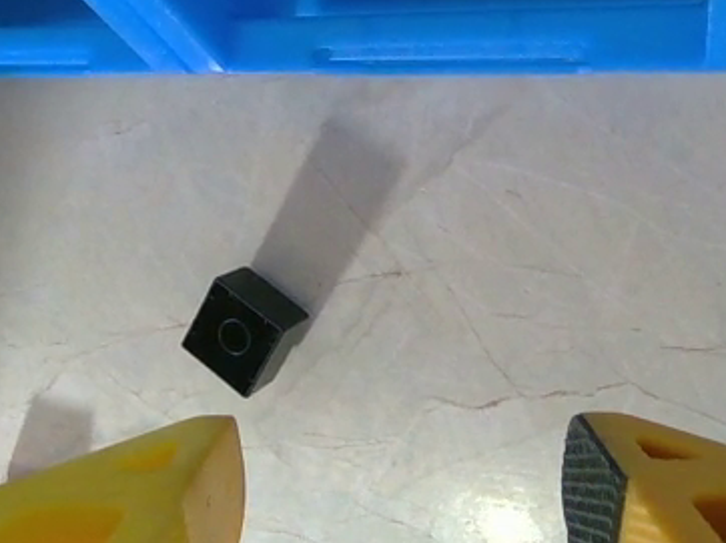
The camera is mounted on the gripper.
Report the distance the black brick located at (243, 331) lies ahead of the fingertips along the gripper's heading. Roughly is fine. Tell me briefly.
Something like 0.15 m.
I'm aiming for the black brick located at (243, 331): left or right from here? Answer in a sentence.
Pretty sure it's left.
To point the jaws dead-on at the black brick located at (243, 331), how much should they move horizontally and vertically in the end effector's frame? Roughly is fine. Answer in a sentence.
Move 0.05 m to the left and 0.10 m down.
